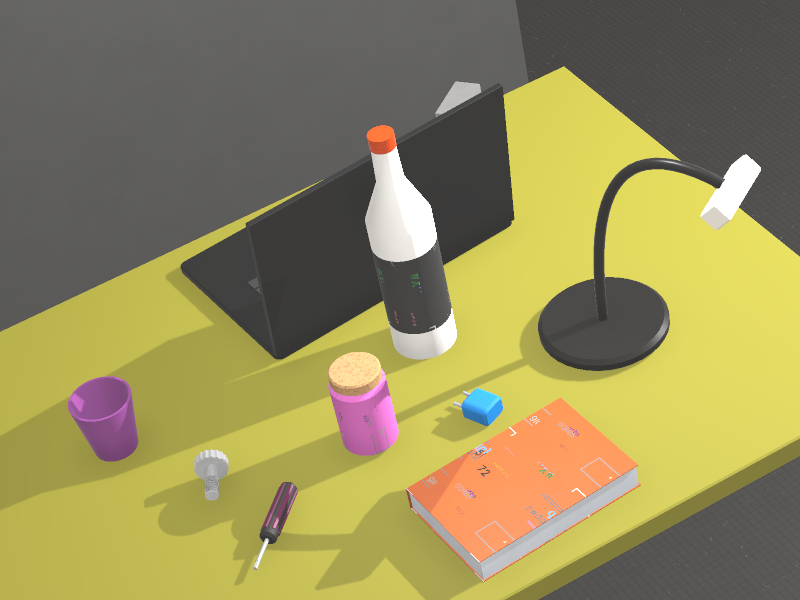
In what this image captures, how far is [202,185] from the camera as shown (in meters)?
2.85

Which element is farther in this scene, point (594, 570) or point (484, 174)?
point (594, 570)

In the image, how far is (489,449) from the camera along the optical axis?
7.504ft

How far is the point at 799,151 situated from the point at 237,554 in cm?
212.8

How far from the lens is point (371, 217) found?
2.35 m

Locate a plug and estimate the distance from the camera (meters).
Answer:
(481, 406), 2.349 meters

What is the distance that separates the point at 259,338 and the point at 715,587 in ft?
3.62

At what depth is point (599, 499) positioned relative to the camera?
7.306 feet

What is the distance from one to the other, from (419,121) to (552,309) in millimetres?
591

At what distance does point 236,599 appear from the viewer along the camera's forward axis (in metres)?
2.23

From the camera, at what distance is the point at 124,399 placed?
2424 millimetres

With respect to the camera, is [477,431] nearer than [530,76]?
Yes

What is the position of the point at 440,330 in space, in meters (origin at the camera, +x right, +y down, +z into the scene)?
(0.047, 0.035, 2.444)

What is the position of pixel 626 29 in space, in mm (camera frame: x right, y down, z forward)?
(484, -578, 4512)

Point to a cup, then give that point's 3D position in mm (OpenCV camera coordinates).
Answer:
[106,417], at (-329, 132, 2366)

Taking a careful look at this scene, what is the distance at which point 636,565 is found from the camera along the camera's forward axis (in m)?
3.37

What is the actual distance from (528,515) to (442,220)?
46.7cm

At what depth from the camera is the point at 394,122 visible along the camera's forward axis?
9.676 ft

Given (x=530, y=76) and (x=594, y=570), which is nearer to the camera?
(x=594, y=570)
